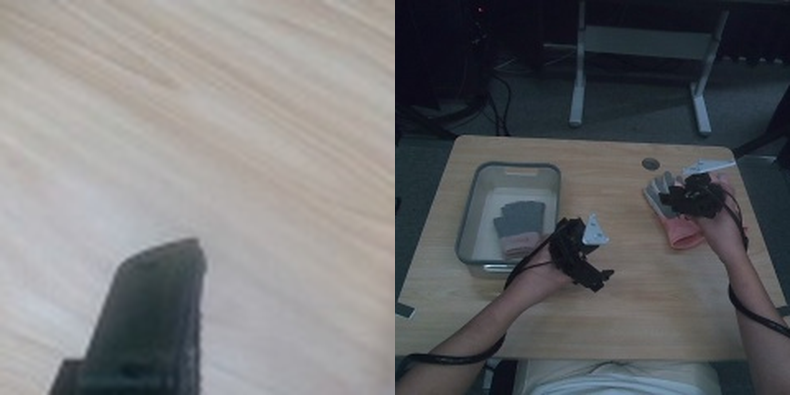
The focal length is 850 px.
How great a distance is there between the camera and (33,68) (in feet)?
1.026

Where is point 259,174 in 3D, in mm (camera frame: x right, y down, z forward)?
(21, -7, 281)

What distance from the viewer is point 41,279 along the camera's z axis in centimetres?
25.8

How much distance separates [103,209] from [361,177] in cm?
8.5

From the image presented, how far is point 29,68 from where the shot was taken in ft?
1.026

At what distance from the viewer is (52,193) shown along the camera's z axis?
0.911 ft

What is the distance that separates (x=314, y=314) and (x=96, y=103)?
0.362ft

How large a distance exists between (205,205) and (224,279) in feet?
0.094

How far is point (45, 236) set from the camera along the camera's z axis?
26.8 cm

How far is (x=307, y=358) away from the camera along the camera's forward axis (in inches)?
9.44

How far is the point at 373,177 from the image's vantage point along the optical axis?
279mm

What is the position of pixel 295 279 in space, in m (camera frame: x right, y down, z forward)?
(0.030, 0.025, 0.256)

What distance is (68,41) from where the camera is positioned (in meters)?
0.321

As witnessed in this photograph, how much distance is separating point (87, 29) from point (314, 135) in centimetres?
9.6

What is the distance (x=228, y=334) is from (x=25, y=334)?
0.059 metres

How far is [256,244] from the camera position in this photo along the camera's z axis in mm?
264

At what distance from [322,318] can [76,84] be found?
12.5 centimetres

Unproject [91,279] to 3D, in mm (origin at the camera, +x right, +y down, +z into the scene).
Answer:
(-32, 25, 257)
